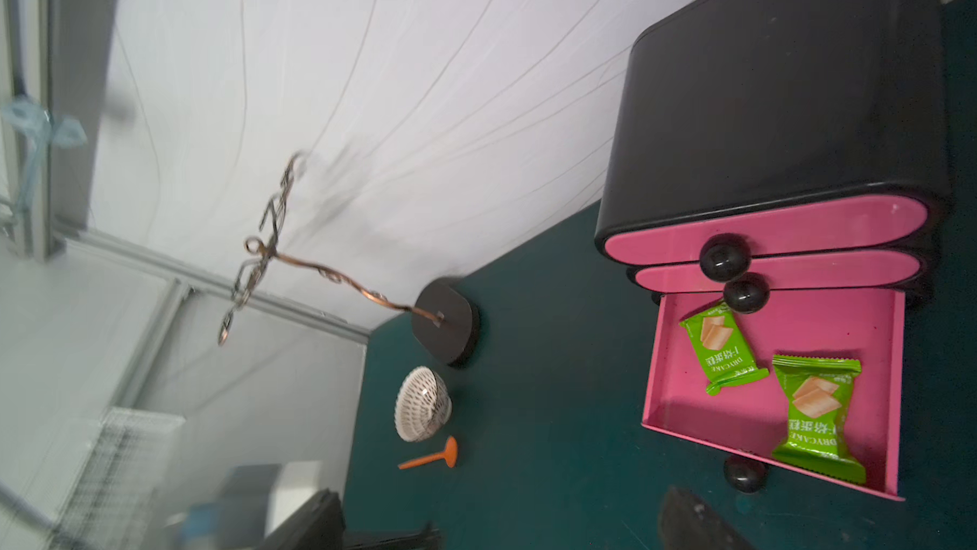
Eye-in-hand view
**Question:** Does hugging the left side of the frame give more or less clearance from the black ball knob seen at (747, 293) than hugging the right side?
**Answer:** more

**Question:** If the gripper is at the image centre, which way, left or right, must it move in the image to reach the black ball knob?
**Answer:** right

